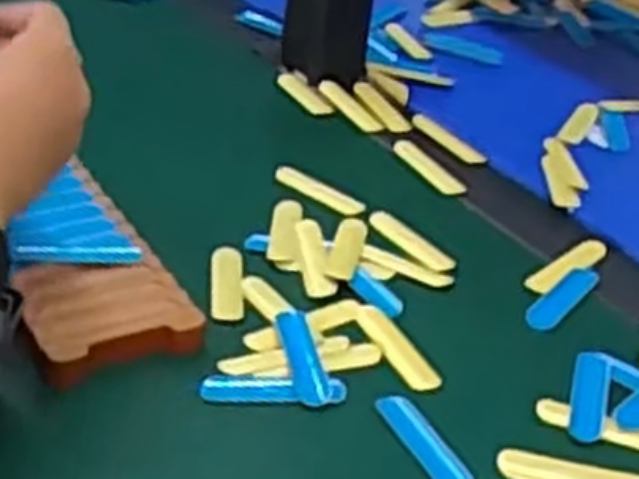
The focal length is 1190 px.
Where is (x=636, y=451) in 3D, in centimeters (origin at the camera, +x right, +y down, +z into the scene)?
(13.1, 8.8, 49.7)

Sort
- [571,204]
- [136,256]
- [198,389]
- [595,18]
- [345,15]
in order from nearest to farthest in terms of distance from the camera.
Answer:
[198,389] < [136,256] < [571,204] < [345,15] < [595,18]

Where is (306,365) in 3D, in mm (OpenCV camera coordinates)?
(-6, 56, 522)

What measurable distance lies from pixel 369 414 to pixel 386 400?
0.034ft

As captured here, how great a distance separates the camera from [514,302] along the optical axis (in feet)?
1.909

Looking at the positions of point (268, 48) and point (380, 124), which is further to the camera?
point (268, 48)

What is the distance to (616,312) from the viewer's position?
1.903 ft

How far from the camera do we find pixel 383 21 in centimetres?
86.8

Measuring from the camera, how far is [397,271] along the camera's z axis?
1.955ft

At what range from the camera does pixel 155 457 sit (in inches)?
19.27

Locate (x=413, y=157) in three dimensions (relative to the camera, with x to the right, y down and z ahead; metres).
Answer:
(0.055, -0.048, 0.697)

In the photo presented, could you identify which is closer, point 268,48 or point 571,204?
point 571,204

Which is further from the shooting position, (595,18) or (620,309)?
(595,18)

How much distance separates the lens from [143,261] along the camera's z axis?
22.09 inches

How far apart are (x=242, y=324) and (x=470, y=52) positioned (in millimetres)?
360

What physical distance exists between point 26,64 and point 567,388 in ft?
0.885

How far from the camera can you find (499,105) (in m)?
0.767

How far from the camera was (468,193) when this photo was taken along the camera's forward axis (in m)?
0.672

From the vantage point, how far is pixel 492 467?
1.577ft

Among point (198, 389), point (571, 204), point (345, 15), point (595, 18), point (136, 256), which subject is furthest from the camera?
point (595, 18)

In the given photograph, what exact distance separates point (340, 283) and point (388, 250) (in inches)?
1.60

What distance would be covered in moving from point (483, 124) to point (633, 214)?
0.123 meters

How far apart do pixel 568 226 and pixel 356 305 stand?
146 mm
